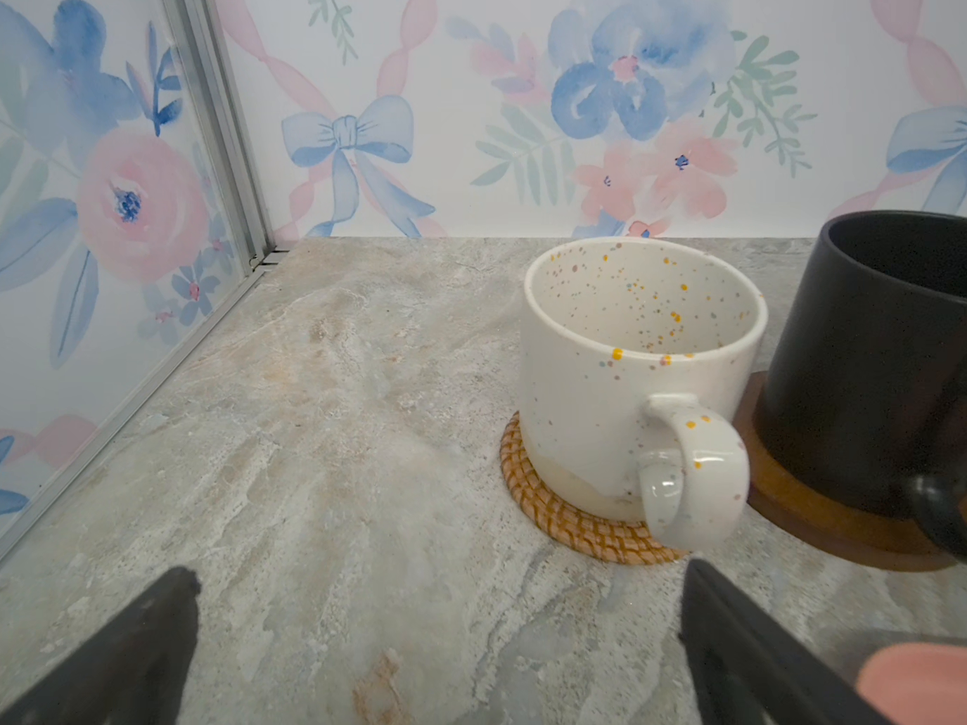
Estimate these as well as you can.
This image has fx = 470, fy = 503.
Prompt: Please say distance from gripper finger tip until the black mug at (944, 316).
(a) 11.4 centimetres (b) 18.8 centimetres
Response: (b)

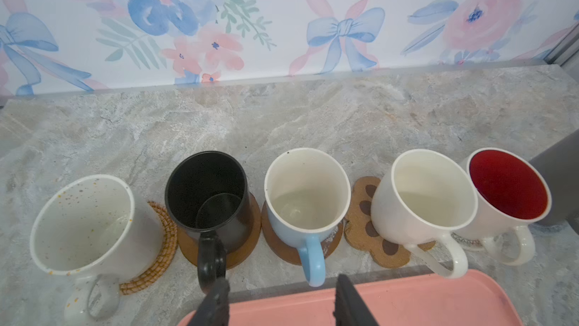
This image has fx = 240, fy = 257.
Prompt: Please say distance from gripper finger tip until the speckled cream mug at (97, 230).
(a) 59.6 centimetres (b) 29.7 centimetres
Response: (b)

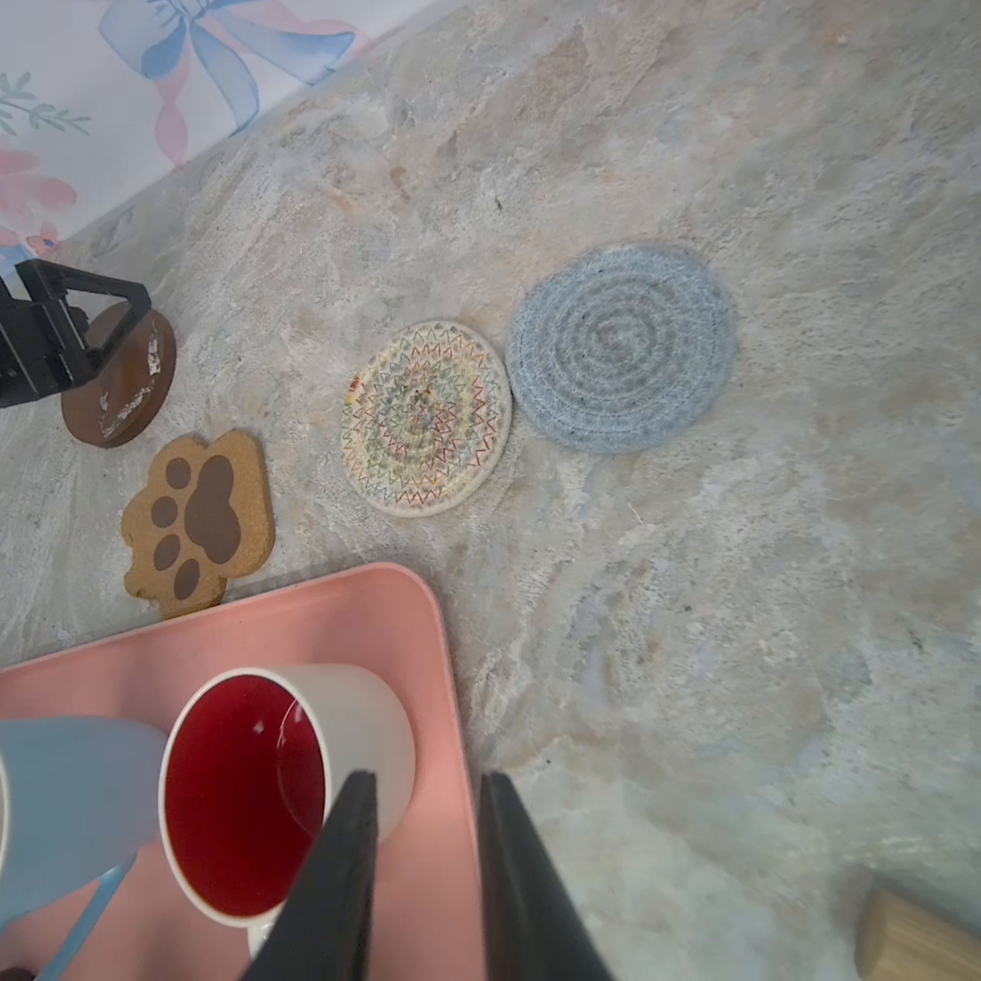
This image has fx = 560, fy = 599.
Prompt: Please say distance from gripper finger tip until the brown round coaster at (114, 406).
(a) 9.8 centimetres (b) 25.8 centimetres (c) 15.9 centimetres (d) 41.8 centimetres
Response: (d)

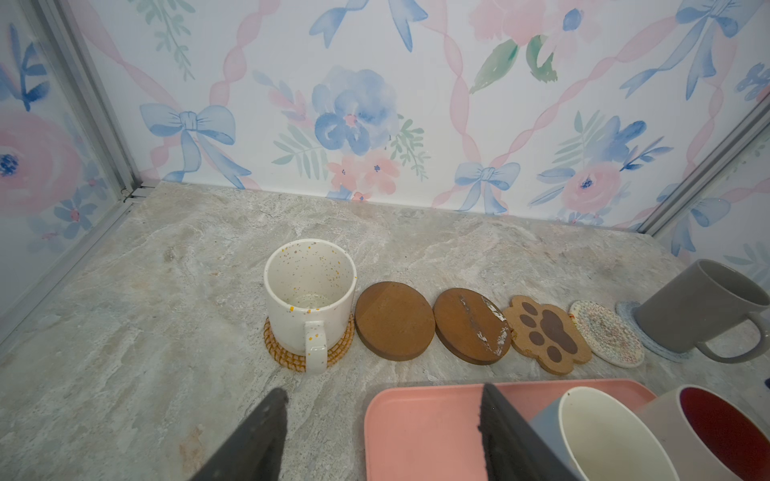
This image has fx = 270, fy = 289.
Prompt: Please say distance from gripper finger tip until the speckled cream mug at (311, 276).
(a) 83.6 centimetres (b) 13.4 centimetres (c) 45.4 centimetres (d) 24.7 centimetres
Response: (d)

